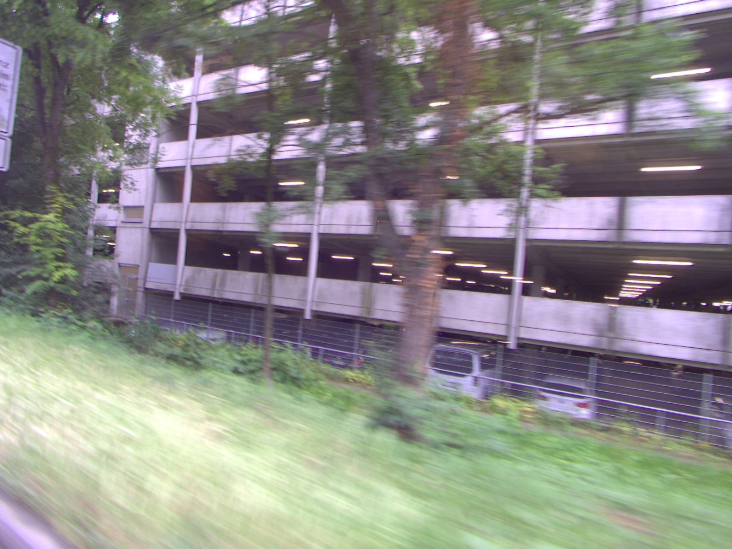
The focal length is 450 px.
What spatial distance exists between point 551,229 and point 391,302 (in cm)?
547

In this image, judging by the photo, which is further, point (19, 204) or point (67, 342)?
point (19, 204)

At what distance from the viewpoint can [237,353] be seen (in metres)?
15.7

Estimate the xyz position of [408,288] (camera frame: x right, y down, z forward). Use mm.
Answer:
(523, 167, 5620)

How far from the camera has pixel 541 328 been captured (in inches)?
521

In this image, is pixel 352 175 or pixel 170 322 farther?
pixel 170 322

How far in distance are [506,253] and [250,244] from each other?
13670 millimetres

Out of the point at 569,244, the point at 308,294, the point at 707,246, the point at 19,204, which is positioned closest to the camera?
the point at 19,204

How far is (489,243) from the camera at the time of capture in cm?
1431

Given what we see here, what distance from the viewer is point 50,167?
977 centimetres

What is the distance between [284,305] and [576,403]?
1066 centimetres

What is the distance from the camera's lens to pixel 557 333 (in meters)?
13.1

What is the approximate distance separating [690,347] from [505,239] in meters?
5.34

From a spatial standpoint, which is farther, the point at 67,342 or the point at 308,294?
the point at 308,294

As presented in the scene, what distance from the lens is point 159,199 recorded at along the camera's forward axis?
73.5 ft

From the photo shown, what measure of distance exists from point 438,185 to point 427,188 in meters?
0.15

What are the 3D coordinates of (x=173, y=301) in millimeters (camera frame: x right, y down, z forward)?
(-9145, 1231, 21062)

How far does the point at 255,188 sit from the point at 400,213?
11664mm

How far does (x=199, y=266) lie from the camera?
66.5 feet

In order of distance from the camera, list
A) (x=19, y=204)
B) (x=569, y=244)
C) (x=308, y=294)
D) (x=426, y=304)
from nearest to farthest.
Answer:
(x=426, y=304) < (x=19, y=204) < (x=569, y=244) < (x=308, y=294)

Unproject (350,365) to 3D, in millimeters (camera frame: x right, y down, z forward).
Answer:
(-600, 3238, 16521)

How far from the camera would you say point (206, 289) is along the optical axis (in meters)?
19.9

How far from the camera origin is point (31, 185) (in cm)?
1091
